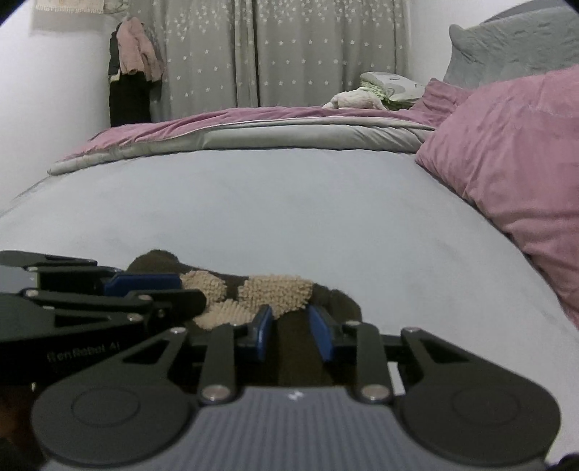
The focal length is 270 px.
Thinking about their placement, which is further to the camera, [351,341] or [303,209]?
[303,209]

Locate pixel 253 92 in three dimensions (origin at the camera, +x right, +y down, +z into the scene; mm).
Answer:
(-342, -1285, 1904)

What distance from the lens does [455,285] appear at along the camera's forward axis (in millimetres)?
253

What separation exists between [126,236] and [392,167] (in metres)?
0.58

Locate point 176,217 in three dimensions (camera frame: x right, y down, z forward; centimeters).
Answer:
(-19.5, -5.4, 40.8)

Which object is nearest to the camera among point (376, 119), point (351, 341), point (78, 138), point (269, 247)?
point (351, 341)

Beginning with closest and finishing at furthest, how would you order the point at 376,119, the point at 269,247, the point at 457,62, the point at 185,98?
the point at 269,247, the point at 376,119, the point at 457,62, the point at 185,98

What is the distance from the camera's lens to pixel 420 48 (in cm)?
144.1

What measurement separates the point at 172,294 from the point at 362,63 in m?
2.32

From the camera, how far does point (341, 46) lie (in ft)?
5.42

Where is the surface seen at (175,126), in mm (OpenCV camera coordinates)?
(-433, -446, 830)

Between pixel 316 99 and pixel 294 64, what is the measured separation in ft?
1.16

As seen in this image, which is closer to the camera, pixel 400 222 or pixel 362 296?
pixel 362 296

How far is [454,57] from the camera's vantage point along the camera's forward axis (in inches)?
34.84

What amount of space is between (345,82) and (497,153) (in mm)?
1933

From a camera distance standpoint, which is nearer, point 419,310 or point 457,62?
point 419,310

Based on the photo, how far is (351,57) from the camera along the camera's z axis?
1.72 meters

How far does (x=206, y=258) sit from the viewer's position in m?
0.31

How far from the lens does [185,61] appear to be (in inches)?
69.56

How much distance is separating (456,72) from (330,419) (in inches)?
55.80

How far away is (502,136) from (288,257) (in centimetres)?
40.8

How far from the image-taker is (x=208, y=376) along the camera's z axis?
0.207 ft

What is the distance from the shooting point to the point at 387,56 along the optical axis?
5.559 feet
